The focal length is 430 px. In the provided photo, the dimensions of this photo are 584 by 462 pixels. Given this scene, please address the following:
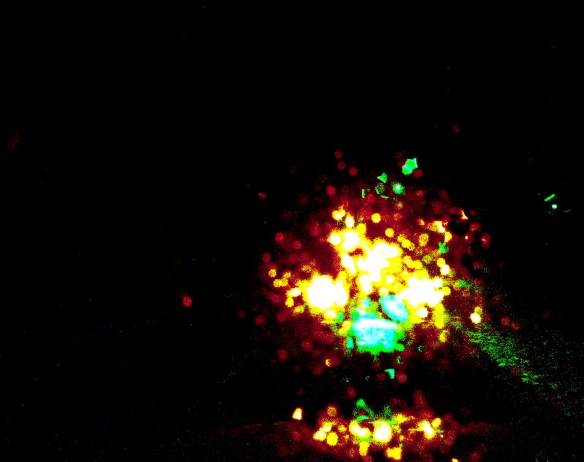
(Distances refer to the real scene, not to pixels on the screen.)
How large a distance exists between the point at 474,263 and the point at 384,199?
34890 millimetres

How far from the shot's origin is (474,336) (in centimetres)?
660

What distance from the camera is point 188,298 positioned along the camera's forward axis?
15.8 meters

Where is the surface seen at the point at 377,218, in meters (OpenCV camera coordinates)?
(10.10, -1.48, 49.89)

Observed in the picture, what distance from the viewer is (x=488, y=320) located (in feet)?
26.6

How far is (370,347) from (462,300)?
700 centimetres

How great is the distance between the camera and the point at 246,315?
11.5 m

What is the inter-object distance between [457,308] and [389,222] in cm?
4004

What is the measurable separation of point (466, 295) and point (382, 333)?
8.51 metres

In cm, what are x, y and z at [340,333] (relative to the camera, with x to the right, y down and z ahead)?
(65, 137, 568)

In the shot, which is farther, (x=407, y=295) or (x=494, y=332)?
(x=494, y=332)

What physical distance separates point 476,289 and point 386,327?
29.6 feet

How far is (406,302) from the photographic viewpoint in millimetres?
5606

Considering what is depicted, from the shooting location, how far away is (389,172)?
5111cm

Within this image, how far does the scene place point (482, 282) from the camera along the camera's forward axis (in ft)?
40.9

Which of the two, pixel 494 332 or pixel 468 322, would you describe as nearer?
pixel 494 332

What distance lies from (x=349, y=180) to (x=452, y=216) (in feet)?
85.3

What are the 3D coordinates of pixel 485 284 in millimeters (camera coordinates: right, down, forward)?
(5789, 1553, 12065)

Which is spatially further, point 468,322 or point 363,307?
point 468,322

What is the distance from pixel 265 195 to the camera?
73.0 m

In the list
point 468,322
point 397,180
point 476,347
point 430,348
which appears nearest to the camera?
point 430,348

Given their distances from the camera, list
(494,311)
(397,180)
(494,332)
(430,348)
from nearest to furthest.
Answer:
(430,348) < (494,332) < (494,311) < (397,180)

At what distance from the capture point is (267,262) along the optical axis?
5287 centimetres
